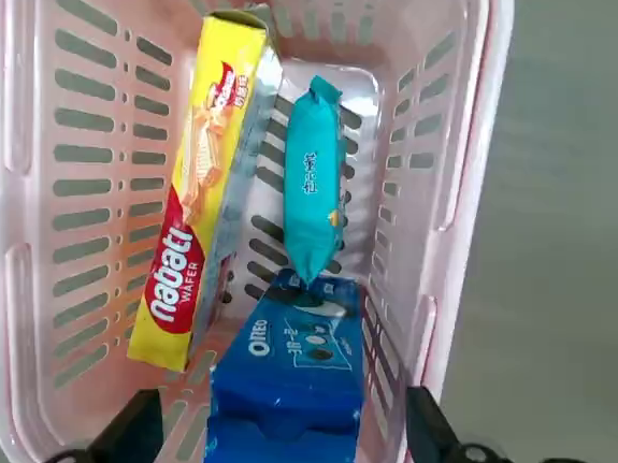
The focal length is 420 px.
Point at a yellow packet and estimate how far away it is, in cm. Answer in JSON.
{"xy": [195, 249], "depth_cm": 22.7}
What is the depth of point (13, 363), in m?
0.187
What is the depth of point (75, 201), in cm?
21.0
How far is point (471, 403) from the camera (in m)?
0.337
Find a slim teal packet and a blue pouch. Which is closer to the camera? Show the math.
Slim teal packet: at (316, 194), depth ≈ 26.8 cm
Blue pouch: at (287, 416), depth ≈ 15.6 cm
Depths: 15.6 < 26.8
Closer: blue pouch
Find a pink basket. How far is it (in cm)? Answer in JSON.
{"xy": [28, 201], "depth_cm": 18.2}
